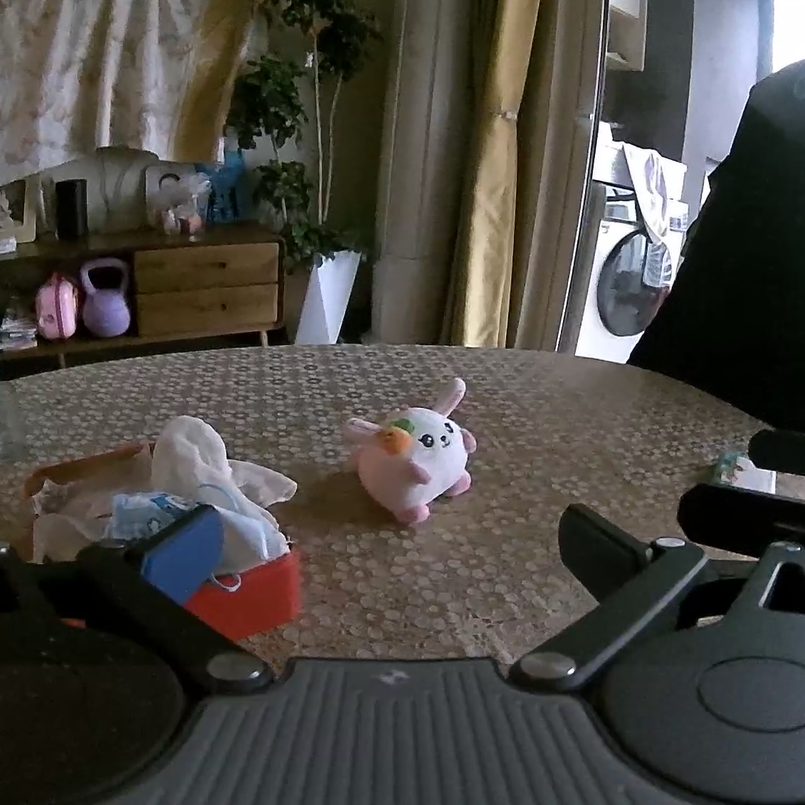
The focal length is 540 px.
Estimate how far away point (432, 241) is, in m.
1.872
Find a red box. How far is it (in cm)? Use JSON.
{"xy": [255, 596], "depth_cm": 31.9}
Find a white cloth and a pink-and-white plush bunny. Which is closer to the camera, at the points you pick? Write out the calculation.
White cloth: pixel (198, 460), depth ≈ 35.3 cm
Pink-and-white plush bunny: pixel (419, 460), depth ≈ 44.3 cm
Comparison: 35.3 < 44.3
Closer: white cloth
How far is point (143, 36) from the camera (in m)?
1.383
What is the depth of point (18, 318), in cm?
147.5
